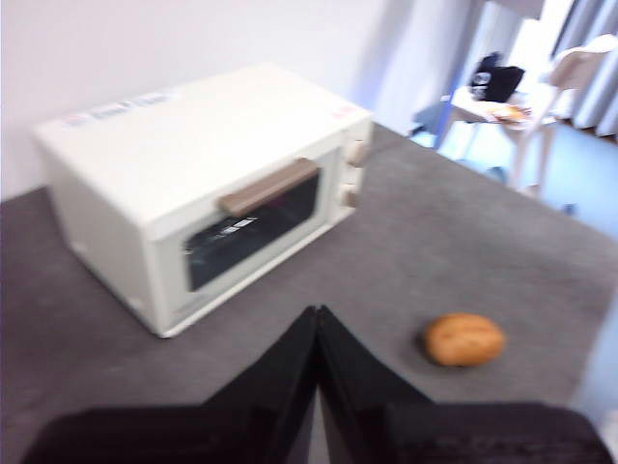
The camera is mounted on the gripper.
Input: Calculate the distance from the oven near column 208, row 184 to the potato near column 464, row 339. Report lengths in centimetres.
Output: 34.4 centimetres.
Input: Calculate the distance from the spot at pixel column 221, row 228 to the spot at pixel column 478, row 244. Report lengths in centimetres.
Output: 45.8 centimetres.
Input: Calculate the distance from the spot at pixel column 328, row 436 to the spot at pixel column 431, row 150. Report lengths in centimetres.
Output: 91.4 centimetres.
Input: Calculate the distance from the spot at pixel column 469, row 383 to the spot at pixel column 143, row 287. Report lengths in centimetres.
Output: 39.7 centimetres.
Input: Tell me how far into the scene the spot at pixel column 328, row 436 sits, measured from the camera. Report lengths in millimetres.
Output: 105 millimetres.
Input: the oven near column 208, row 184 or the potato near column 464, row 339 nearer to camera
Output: The oven.
